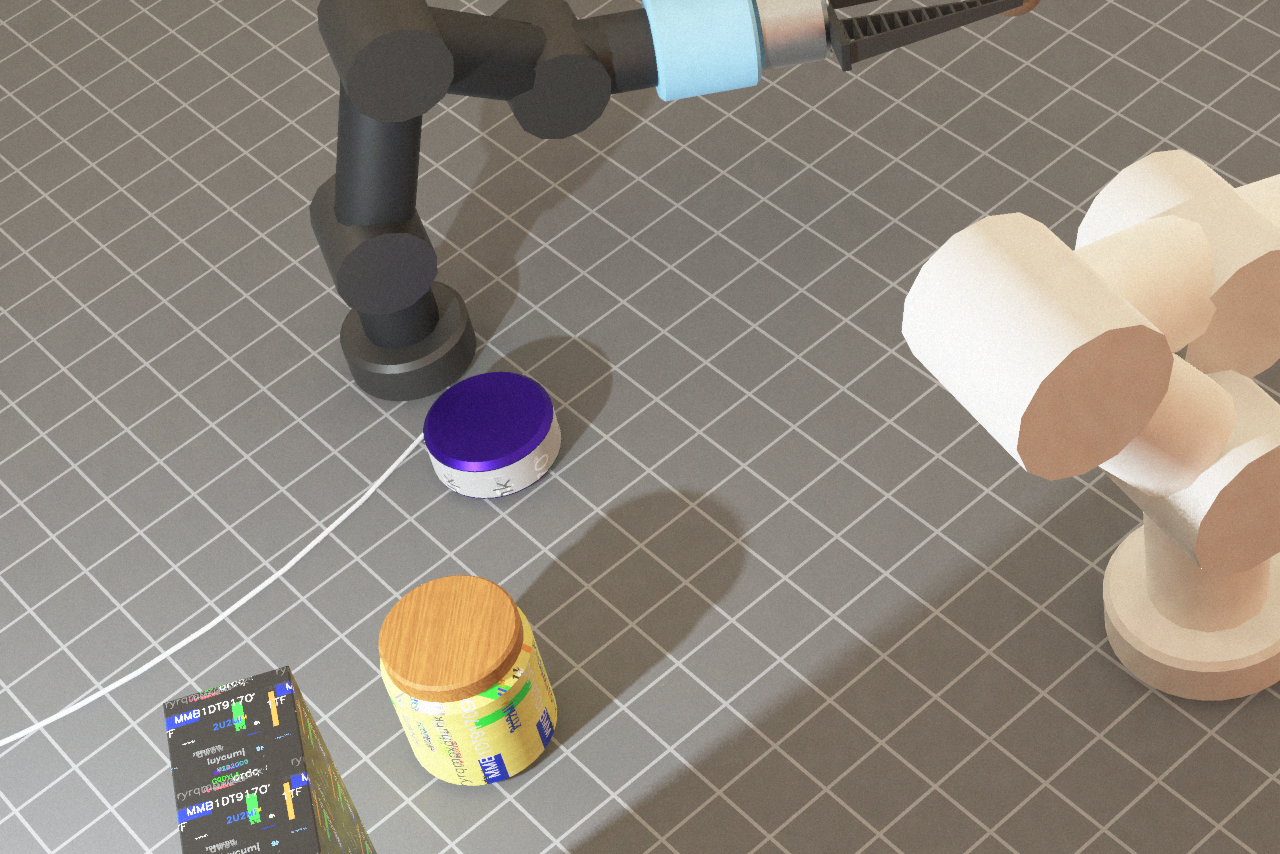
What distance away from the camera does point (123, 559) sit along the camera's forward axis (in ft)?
5.315

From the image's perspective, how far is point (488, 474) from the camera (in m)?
1.576

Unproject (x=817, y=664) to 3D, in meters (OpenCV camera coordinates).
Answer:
(0.104, 0.139, 1.466)

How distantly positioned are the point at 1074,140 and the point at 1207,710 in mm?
482

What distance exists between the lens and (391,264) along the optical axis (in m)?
1.587

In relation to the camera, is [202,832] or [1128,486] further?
[1128,486]

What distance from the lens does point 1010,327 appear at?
1.158m

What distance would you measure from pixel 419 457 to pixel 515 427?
3.22 inches

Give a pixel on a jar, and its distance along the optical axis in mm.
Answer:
(467, 680), 1382 mm

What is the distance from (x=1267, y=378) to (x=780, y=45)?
0.374 m

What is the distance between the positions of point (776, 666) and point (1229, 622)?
0.262 m

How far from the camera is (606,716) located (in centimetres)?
146.8

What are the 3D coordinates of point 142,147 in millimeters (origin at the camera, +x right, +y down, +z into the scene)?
(-377, -212, 1900)

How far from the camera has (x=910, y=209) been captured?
1707 mm

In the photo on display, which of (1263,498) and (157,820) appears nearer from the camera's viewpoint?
(1263,498)

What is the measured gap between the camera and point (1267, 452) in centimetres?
126.8

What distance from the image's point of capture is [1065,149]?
1719 mm

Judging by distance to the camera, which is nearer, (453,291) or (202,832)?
(202,832)
